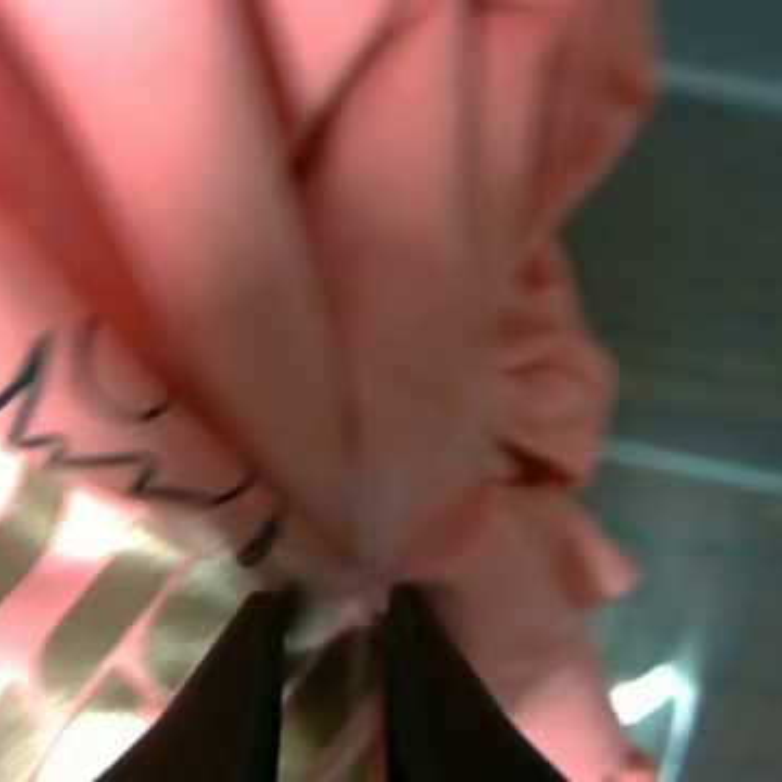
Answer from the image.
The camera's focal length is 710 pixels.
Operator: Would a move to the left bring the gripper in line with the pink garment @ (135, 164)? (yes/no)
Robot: yes
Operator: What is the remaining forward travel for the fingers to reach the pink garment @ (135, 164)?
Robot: 4.9 cm
